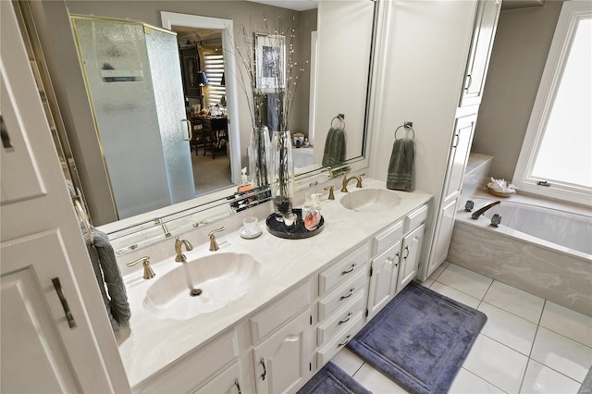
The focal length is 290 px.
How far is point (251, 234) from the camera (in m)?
1.52
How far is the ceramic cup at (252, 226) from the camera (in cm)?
153.7
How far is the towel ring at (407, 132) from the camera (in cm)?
214.4
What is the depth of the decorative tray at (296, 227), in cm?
157.0
